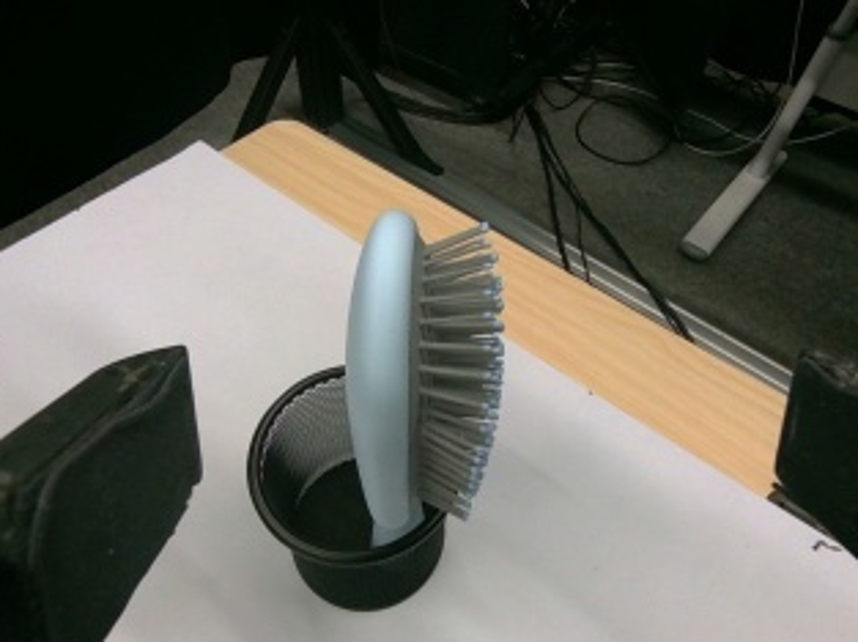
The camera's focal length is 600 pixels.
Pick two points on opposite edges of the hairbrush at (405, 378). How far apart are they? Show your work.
Real size ≈ 4.0 cm
Edge pixels: (346, 378), (500, 378)
Size in the image = 500 - 346 = 154 px
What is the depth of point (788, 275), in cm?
134.4
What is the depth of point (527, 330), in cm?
44.2
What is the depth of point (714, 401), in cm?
41.0
